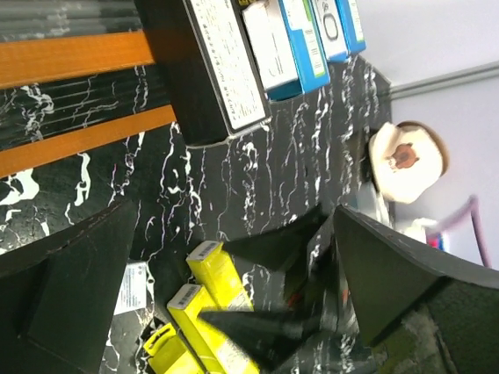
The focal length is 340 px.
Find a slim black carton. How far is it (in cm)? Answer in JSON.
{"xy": [192, 26], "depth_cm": 19.8}
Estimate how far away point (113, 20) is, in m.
0.375
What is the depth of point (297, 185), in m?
0.597
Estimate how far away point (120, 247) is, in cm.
12.9
